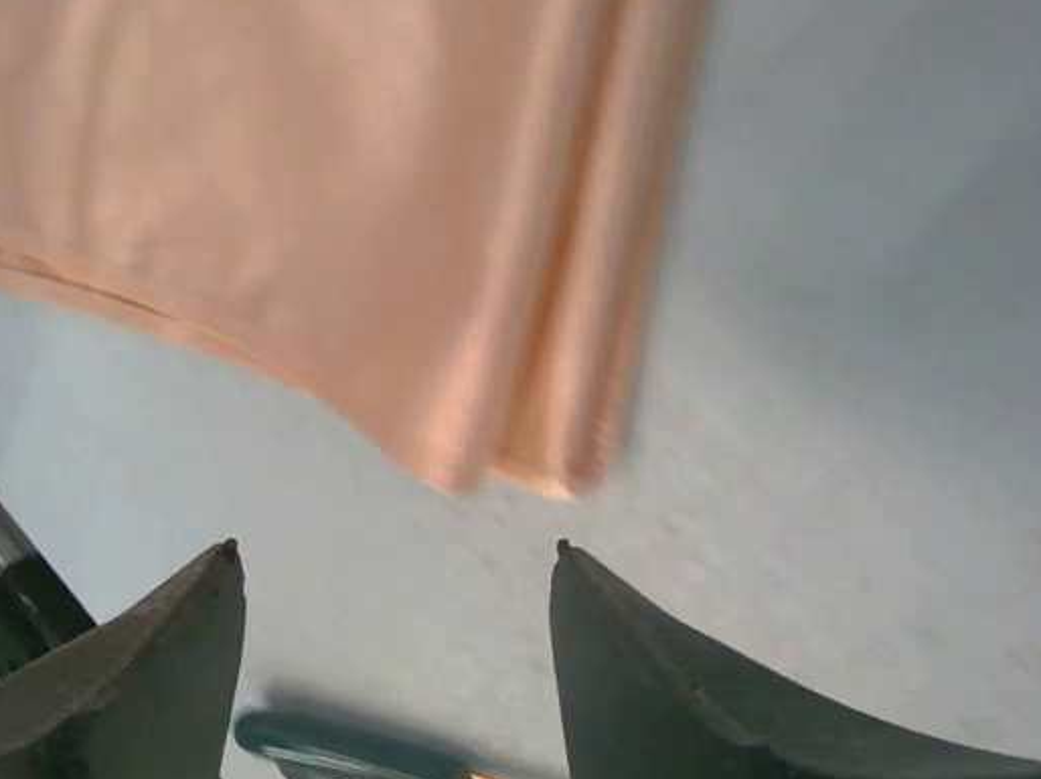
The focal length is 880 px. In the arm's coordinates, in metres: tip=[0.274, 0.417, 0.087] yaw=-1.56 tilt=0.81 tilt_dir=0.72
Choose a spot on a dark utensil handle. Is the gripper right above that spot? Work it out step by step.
Dark utensil handle: pixel (298, 737)
Spot straight below the gripper: (565, 461)
Error right in the image ~ -0.083 m
Error up in the image ~ -0.106 m
Image right, in the arm's axes = (cos(yaw), sin(yaw)) = (cos(-1.56), sin(-1.56)) = (0.011, -1.000)
Image up, in the arm's axes = (-sin(yaw), cos(yaw)) = (1.000, 0.011)
Move = error right * image right + error up * image up = -0.083 * (0.011, -1.000) + (-0.106) * (1.000, 0.011) = (-0.107, 0.082) m
Goal = tip + move = (0.274, 0.417) + (-0.107, 0.082) = (0.167, 0.499) m
Length of the move = sqrt((-0.107)**2 + 0.082**2) = 0.135 m
Lined up (within 0.02 m)? 0.135 >= 0.02, so no
